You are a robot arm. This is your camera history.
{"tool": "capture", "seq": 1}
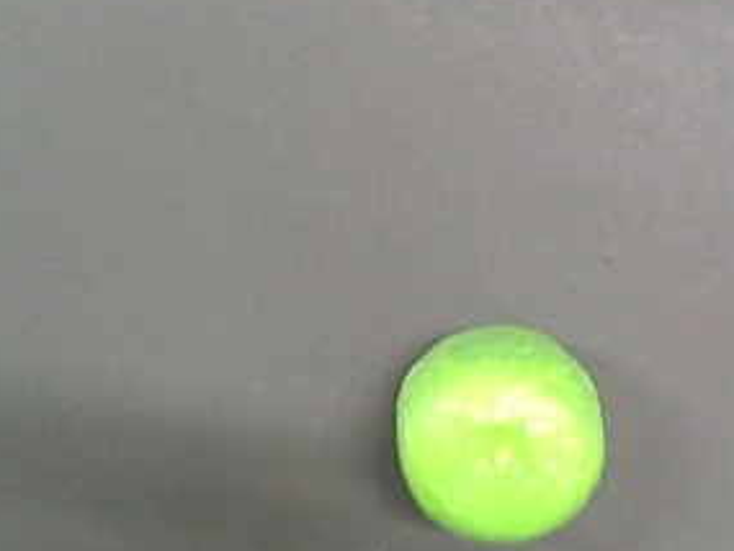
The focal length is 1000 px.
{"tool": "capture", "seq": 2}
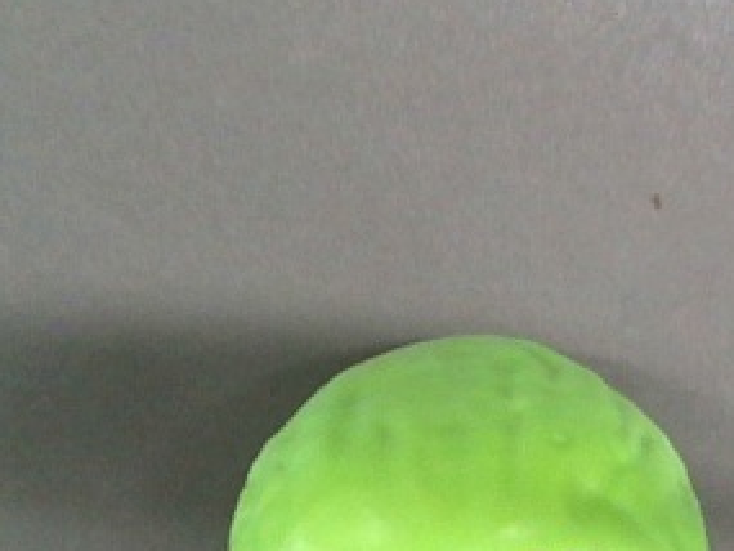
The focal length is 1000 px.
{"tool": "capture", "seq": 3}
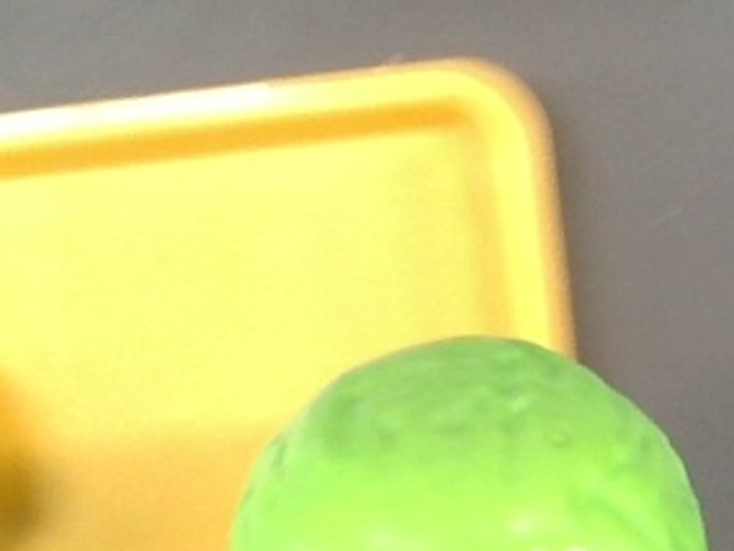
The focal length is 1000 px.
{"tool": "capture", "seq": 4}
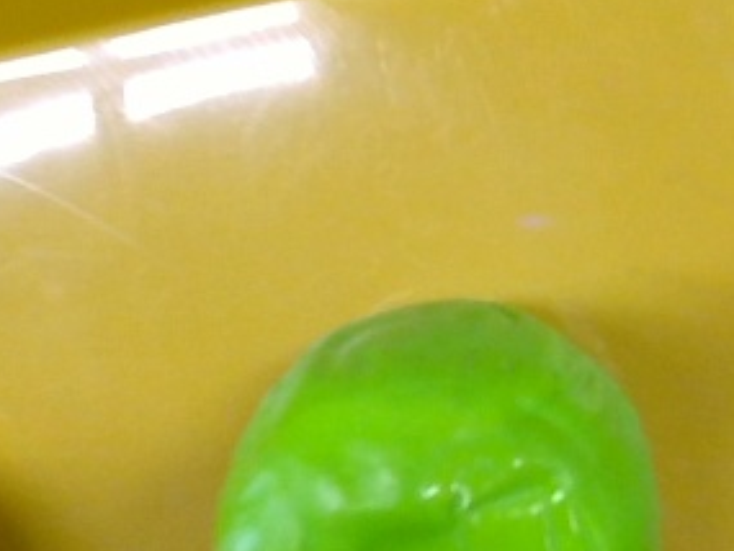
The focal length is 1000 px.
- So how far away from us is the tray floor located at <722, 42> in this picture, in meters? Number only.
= 0.191
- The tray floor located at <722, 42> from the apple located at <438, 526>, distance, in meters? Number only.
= 0.115
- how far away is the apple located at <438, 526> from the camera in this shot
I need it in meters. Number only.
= 0.138
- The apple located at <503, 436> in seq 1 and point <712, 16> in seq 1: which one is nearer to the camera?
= apple located at <503, 436> in seq 1
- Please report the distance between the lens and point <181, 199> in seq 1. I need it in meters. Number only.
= 0.393
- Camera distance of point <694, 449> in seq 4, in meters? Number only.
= 0.198
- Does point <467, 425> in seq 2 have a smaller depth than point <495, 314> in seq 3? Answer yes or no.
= Yes
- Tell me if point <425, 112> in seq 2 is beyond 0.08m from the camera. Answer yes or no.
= Yes
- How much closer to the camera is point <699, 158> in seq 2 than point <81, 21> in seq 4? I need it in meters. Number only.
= 0.035
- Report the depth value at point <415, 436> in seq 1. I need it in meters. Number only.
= 0.327
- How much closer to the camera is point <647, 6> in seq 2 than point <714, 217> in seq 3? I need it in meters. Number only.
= 0.237
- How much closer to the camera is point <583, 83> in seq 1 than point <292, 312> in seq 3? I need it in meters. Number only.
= 0.068
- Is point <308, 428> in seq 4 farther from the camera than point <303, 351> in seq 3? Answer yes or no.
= No
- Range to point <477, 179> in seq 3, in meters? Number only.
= 0.419
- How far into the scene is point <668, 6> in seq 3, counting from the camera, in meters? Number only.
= 0.404
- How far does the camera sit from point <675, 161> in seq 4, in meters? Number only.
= 0.195
